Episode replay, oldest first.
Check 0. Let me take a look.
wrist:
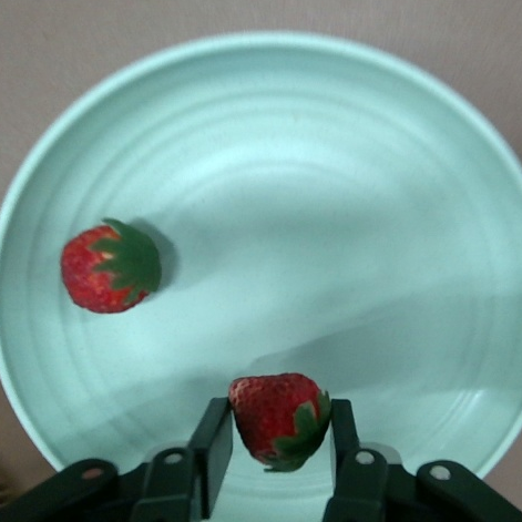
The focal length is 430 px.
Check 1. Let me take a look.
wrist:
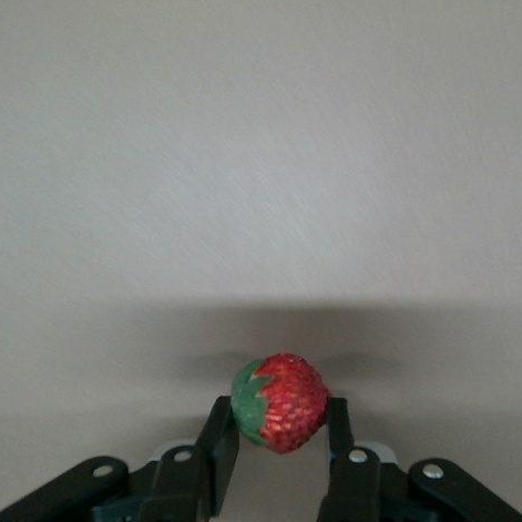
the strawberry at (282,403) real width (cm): 3.2
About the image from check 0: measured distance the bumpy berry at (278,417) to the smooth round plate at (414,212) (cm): 8.9
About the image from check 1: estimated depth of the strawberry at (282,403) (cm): 13.7
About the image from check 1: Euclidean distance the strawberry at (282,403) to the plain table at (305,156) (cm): 9.4
